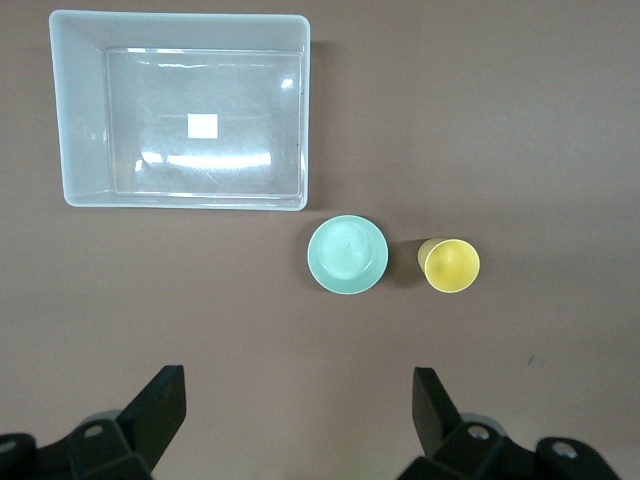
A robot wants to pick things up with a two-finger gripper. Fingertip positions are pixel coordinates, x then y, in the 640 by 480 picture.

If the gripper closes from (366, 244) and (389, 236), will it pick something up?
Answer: Yes

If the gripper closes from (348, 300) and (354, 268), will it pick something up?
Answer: Yes

